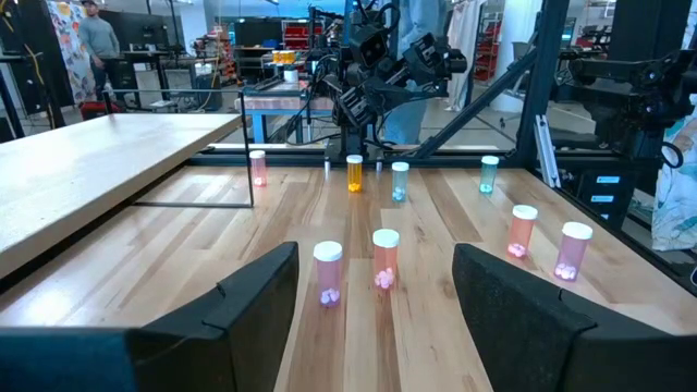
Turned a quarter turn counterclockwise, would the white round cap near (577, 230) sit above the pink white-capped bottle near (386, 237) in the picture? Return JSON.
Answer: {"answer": "yes"}
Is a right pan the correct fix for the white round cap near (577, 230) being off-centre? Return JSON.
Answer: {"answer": "yes"}
